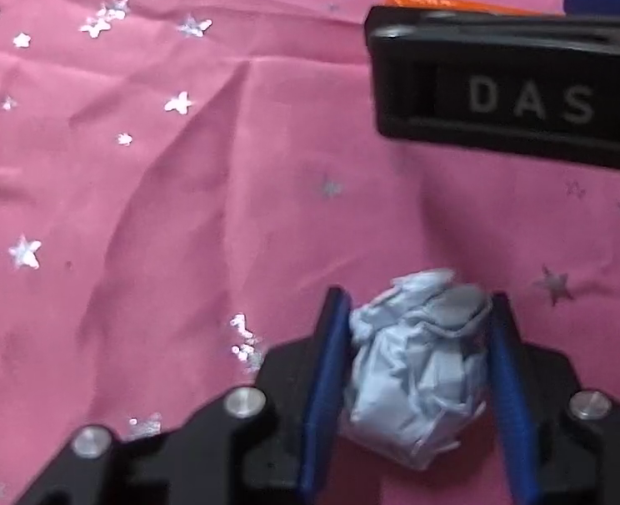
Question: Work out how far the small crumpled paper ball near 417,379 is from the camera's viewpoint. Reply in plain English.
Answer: Estimated at 10.4 cm.

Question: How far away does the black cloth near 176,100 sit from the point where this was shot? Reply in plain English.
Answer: No black cloth in view, so I can't say.

